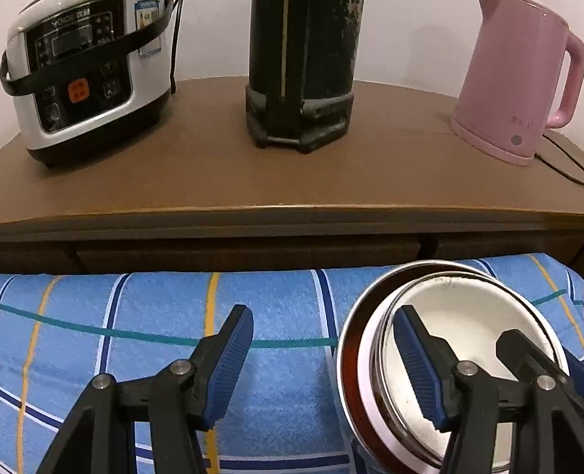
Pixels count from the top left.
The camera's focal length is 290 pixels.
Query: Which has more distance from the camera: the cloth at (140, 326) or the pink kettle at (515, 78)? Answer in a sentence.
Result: Comparing the cloth at (140, 326) and the pink kettle at (515, 78), the more distant object is the pink kettle.
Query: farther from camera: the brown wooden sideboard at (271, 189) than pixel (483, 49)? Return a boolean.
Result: False
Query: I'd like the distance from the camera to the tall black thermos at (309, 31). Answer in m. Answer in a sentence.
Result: The estimated depth of the tall black thermos at (309, 31) from the camera is 0.184 m.
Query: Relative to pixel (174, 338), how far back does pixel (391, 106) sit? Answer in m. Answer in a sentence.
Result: The depth gap between pixel (174, 338) and the farther pixel (391, 106) is 0.213 m.
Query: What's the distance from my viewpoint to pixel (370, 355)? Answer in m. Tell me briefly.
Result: The photo places pixel (370, 355) at a depth of 0.110 m.
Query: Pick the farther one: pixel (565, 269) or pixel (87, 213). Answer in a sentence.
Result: Depth comparison of pixel (565, 269) and pixel (87, 213): the farther is pixel (565, 269).
